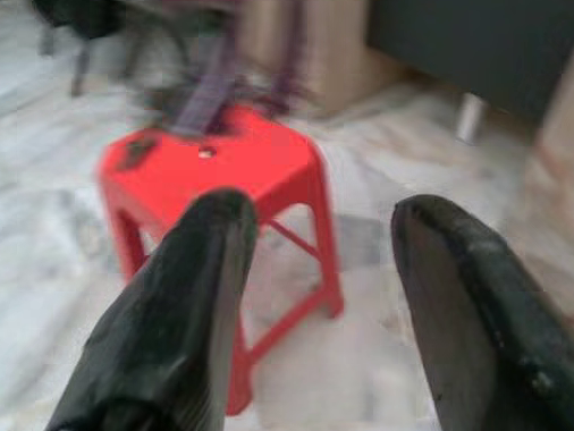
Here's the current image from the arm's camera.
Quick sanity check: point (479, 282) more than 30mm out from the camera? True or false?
true

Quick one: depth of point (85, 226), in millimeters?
It's roughly 1025mm from the lens.

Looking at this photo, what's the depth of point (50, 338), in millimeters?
Depth: 856mm.

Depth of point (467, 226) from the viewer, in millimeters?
Estimated at 75mm.

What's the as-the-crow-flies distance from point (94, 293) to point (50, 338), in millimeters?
Roughly 108mm in a straight line.

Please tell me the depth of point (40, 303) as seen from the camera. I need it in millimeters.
About 902mm from the camera.

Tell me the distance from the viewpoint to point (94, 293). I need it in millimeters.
I'd say 906mm.

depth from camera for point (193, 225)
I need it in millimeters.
78mm from the camera.

